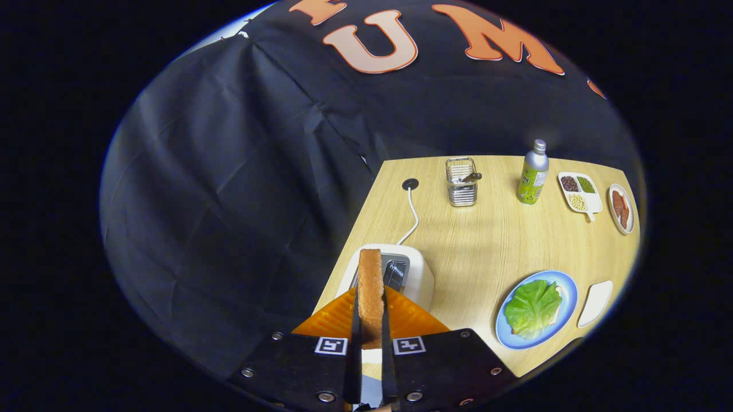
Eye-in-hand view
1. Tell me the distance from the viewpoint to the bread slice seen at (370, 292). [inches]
4.3 inches
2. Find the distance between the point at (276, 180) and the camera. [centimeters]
67.2 centimeters
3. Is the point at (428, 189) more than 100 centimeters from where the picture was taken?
No
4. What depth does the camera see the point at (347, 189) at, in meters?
0.977 meters
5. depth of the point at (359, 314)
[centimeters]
9.7 centimeters
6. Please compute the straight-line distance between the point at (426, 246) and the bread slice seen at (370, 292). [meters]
0.354 meters
